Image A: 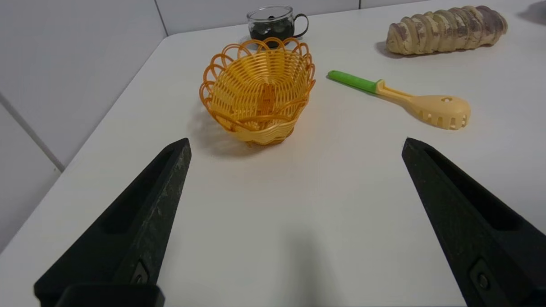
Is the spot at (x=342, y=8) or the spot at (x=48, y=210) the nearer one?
spot at (x=48, y=210)
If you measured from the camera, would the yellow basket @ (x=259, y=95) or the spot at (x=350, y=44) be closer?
yellow basket @ (x=259, y=95)
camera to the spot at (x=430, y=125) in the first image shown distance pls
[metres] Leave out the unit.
0.285
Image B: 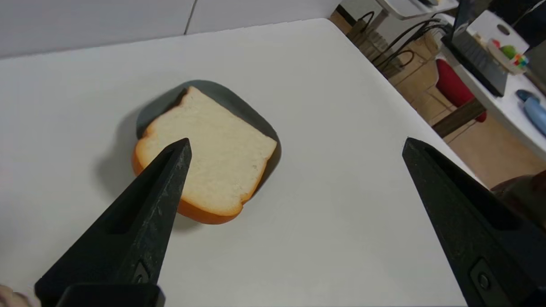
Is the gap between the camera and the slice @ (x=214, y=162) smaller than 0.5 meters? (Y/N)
Y
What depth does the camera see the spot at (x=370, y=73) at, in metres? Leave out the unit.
0.614
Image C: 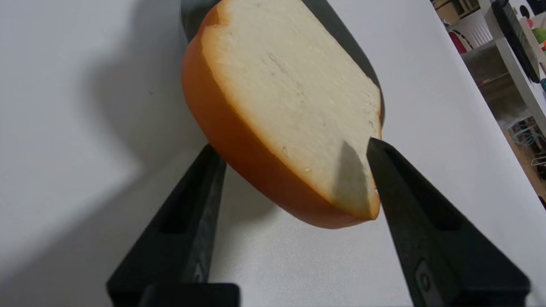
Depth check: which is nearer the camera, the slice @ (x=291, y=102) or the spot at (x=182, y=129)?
slice @ (x=291, y=102)
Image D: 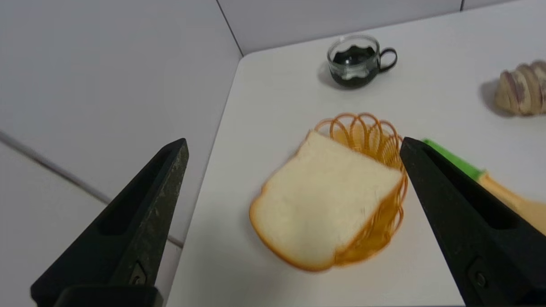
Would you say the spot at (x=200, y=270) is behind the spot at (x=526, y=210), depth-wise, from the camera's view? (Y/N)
Y
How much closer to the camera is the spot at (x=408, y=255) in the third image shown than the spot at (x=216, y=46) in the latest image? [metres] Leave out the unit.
0.419
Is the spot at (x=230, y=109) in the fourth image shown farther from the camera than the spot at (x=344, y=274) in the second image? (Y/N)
Y
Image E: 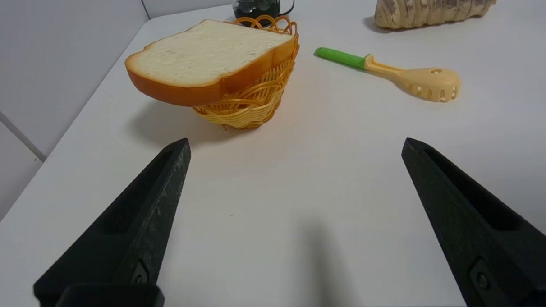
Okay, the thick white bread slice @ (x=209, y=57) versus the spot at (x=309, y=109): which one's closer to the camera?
thick white bread slice @ (x=209, y=57)
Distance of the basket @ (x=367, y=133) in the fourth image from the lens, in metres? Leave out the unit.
0.355
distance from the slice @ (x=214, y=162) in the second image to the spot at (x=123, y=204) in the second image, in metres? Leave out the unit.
0.166
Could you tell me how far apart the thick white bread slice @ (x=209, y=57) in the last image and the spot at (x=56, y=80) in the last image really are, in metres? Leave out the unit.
0.215
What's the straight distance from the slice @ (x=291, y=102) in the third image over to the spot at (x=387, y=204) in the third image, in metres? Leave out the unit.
0.053
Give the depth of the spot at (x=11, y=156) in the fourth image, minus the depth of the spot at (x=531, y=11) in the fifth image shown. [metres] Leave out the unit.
-0.168
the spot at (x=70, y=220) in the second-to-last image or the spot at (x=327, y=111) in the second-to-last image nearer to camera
spot at (x=70, y=220) in the second-to-last image
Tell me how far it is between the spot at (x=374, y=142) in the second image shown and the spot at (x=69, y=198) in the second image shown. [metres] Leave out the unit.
0.416
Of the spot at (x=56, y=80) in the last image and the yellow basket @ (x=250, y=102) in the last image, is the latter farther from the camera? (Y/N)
N
